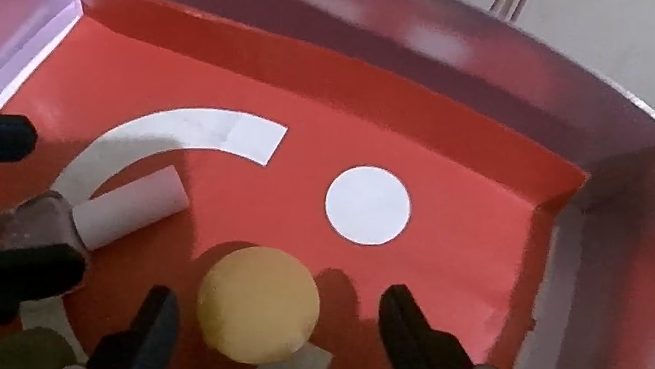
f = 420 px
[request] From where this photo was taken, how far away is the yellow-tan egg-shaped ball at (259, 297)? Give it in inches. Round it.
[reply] The depth is 5 in.
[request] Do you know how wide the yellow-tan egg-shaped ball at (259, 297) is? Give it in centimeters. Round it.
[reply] Around 4 cm, I'd say.
